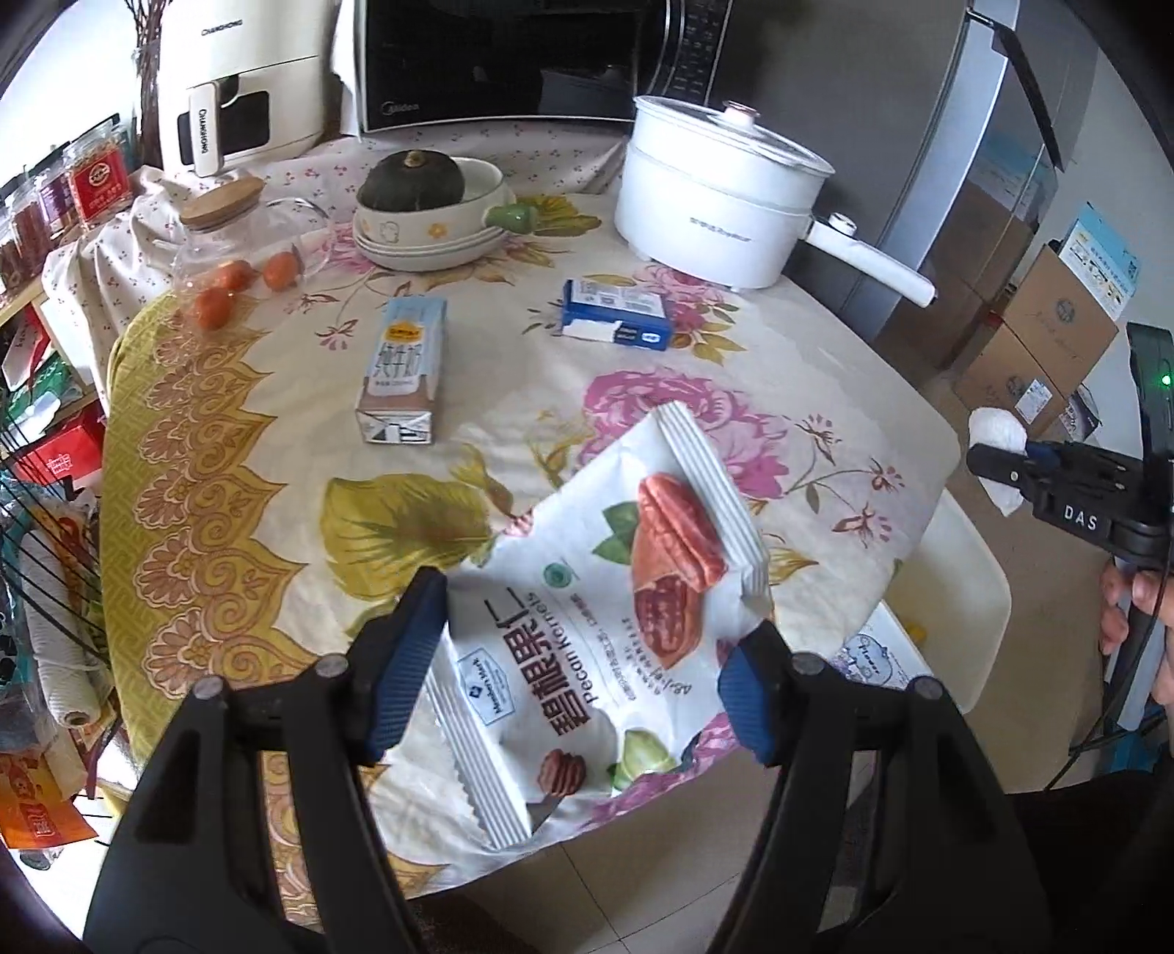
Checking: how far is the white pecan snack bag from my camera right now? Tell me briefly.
The white pecan snack bag sits about 10.4cm away.

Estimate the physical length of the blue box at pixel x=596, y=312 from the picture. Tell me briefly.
I'd say 9.1cm.

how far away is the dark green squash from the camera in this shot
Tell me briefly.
Roughly 33.2cm from the viewpoint.

